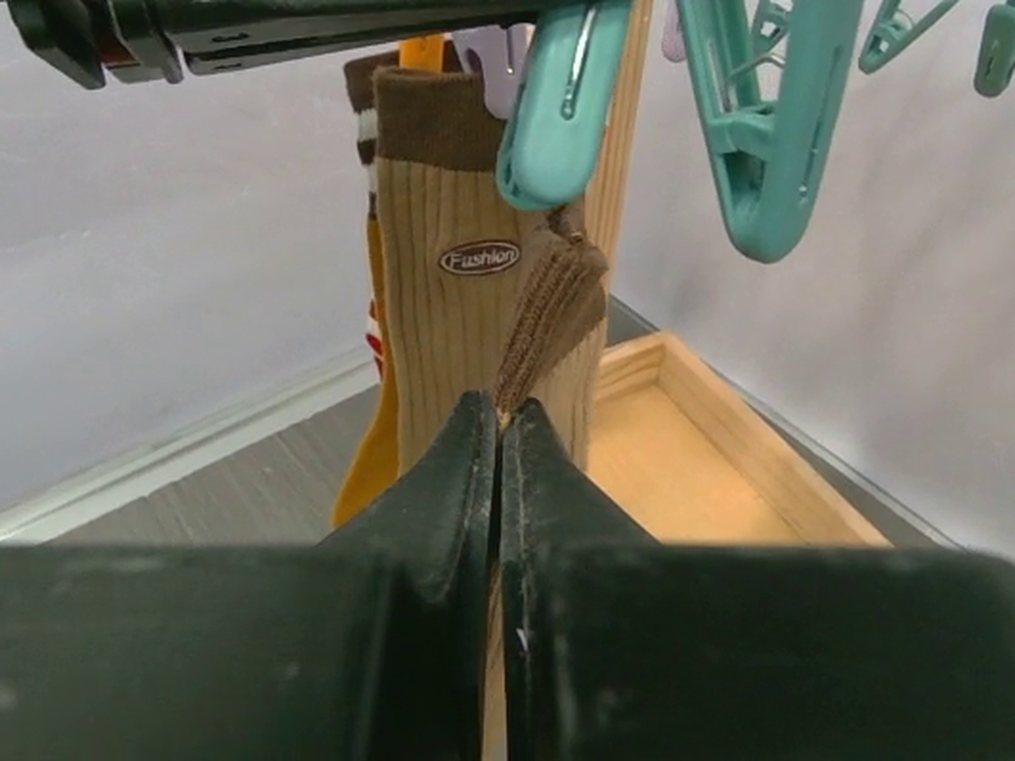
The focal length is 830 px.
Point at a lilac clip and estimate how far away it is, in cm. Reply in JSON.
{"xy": [492, 48], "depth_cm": 23.3}
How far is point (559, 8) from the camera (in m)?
0.140
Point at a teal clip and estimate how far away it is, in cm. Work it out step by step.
Location: (769, 138)
Opposite edges: (682, 32), (849, 64)
Size in pixels = √((849 − 682)² + (64 − 32)²) = 170 px
True size ≈ 3.0 cm
Distance from the camera = focal length × true size ÷ size in pixels = 830 × 3.0 ÷ 170 = 14.6 cm
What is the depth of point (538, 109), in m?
0.140
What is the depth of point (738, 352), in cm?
73.0
